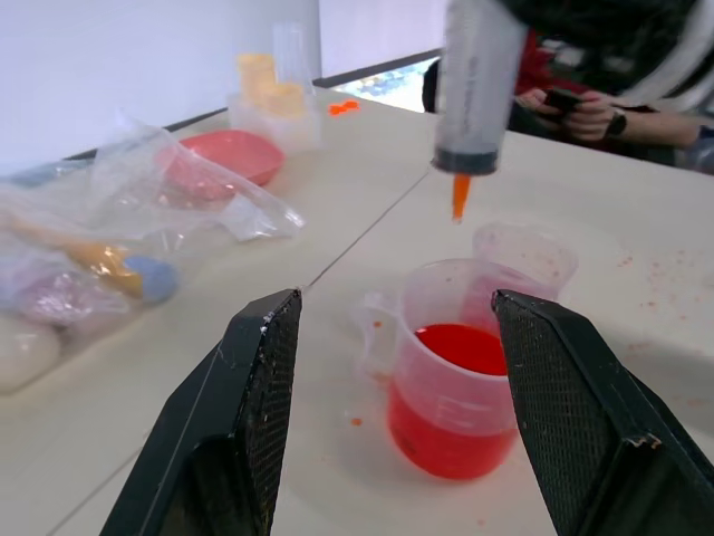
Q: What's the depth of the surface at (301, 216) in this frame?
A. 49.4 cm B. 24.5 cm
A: A
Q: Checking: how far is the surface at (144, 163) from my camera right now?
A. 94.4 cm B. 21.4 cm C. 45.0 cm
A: C
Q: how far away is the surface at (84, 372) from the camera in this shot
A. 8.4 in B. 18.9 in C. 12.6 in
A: C
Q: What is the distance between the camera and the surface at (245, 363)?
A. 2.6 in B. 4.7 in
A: A
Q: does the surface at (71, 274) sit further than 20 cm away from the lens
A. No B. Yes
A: B
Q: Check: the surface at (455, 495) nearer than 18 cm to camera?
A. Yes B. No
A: B
